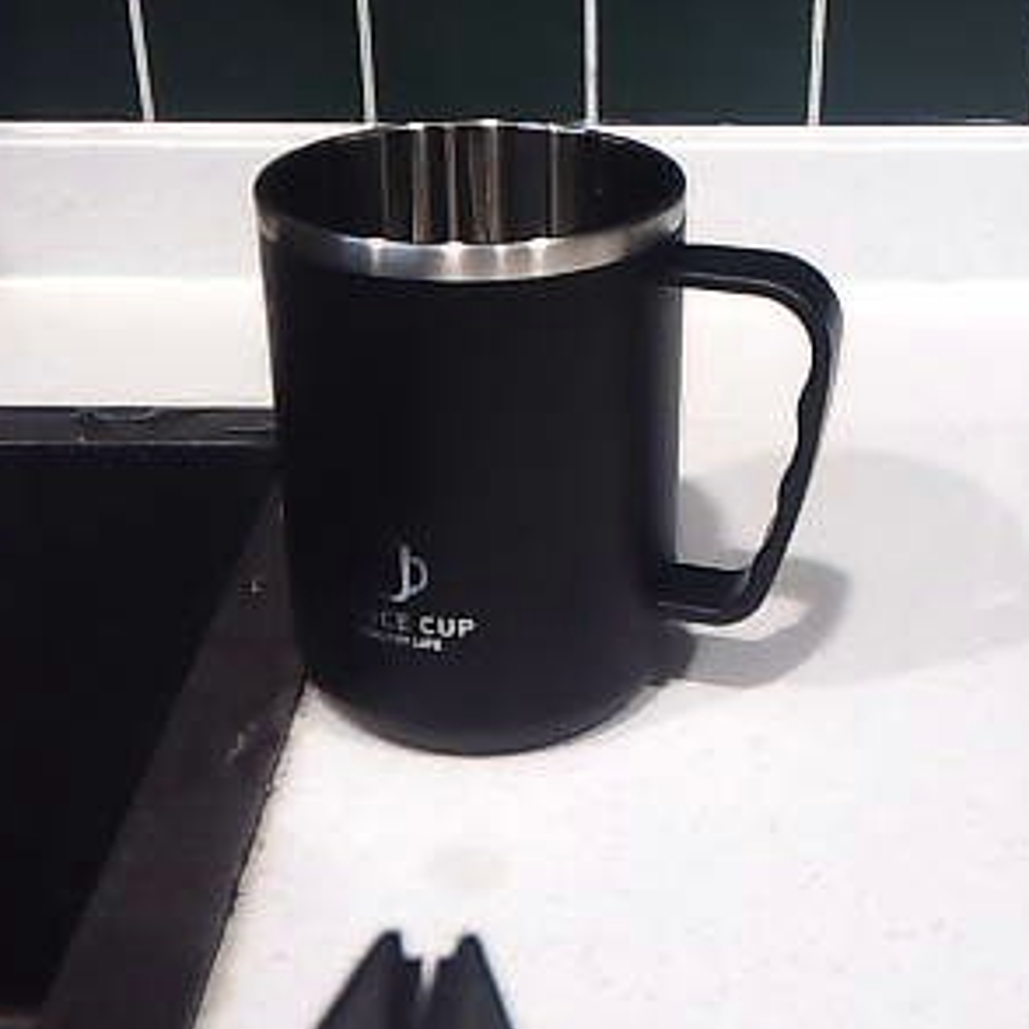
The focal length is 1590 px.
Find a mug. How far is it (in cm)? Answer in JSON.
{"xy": [477, 439], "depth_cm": 29.2}
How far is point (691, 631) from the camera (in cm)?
36.2
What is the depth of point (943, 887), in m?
0.287
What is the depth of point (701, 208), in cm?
54.9
